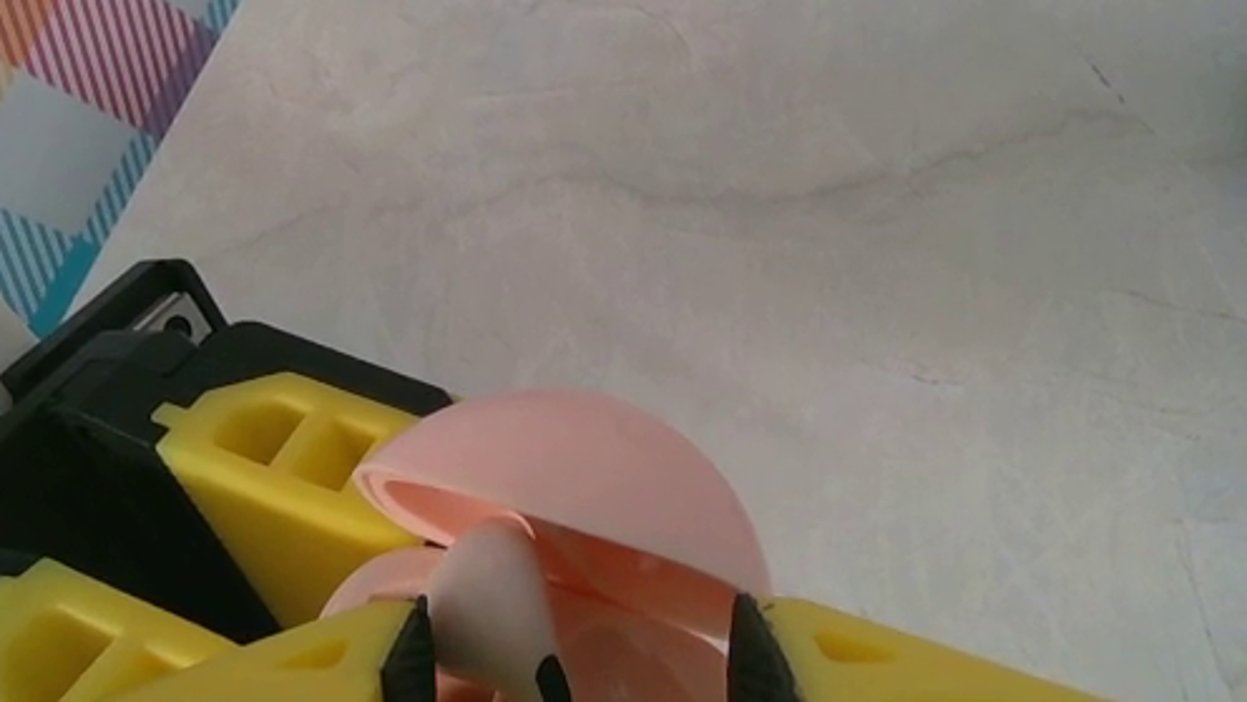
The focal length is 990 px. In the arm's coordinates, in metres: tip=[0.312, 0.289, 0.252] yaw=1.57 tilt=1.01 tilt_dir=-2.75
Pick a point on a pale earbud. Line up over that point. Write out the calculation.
Pale earbud: at (488, 590)
Going straight down, the gripper lands at: (579, 650)
Offset right in the picture: about -0.006 m
Offset up in the picture: about 0.005 m
Picture right, in the arm's axes = (cos(yaw), sin(yaw)) = (cos(1.57), sin(1.57)) = (0.001, 1.000)
Picture up, in the arm's axes = (-sin(yaw), cos(yaw)) = (-1.000, 0.001)
Move = offset right * picture right + offset up * picture up = -0.006 * (0.001, 1.000) + 0.005 * (-1.000, 0.001) = (-0.005, -0.006) m
New position = tip + move = (0.312, 0.289) + (-0.005, -0.006) = (0.307, 0.283) m
Length of the move = sqrt((-0.005)^2 + (-0.006)^2) = 0.008 m
Lined up before moving (within 0.02 m)? 0.008 < 0.02, so yes
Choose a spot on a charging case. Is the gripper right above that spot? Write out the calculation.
Charging case: at (634, 519)
Going straight down, the gripper lands at: (579, 650)
Offset right in the picture: about 0.006 m
Offset up in the picture: about 0.012 m
Picture right, in the arm's axes = (cos(yaw), sin(yaw)) = (cos(1.57), sin(1.57)) = (0.001, 1.000)
Picture up, in the arm's axes = (-sin(yaw), cos(yaw)) = (-1.000, 0.001)
Move = offset right * picture right + offset up * picture up = 0.006 * (0.001, 1.000) + 0.012 * (-1.000, 0.001) = (-0.012, 0.006) m
New position = tip + move = (0.312, 0.289) + (-0.012, 0.006) = (0.300, 0.295) m
Length of the move = sqrt((-0.012)^2 + 0.006^2) = 0.013 m
Lined up (within 0.02 m)? 0.013 < 0.02, so yes
